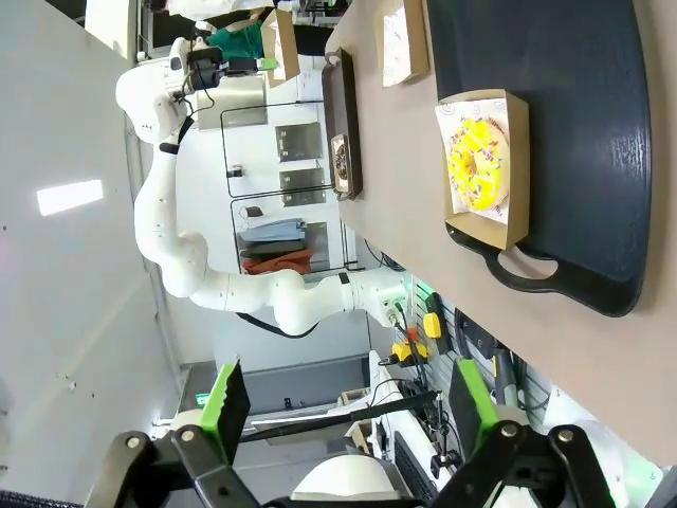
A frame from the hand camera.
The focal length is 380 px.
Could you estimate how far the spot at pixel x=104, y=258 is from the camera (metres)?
Around 2.76m.
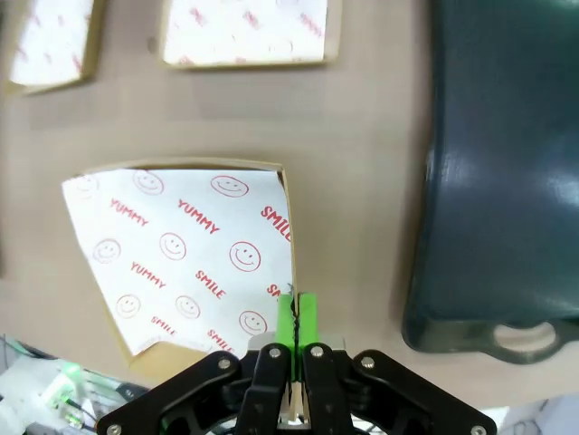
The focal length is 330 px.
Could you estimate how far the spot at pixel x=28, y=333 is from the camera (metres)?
Around 0.33m.
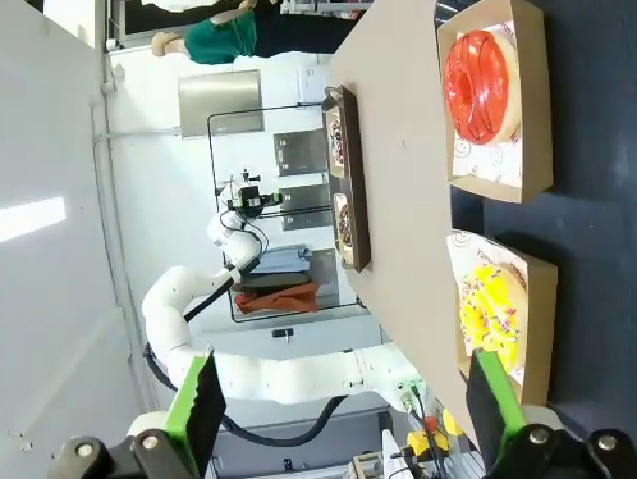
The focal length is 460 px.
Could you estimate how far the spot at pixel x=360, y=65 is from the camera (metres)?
Around 0.80m.
